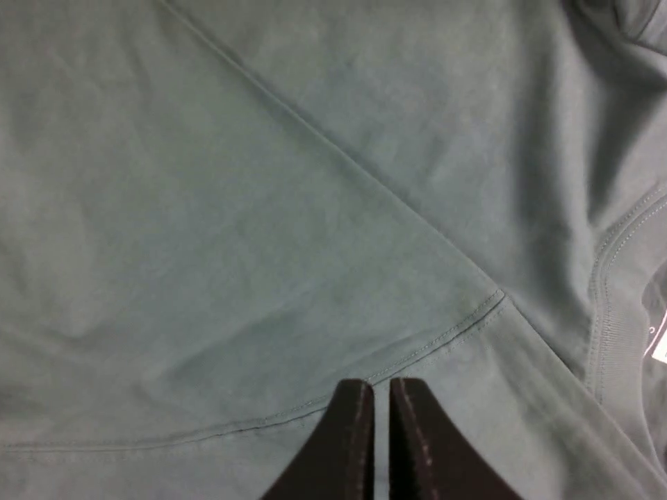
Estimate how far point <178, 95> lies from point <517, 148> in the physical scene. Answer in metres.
It's about 0.151 metres.

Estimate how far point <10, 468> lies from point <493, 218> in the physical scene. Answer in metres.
It's about 0.221 metres.

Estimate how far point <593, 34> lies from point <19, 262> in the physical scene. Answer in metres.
It's about 0.269 metres.

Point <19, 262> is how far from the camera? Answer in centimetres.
Roughly 25.5 centimetres.

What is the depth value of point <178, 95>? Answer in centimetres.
Somewhere near 27.0 centimetres.

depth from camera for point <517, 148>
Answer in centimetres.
Close to 28.5 centimetres.

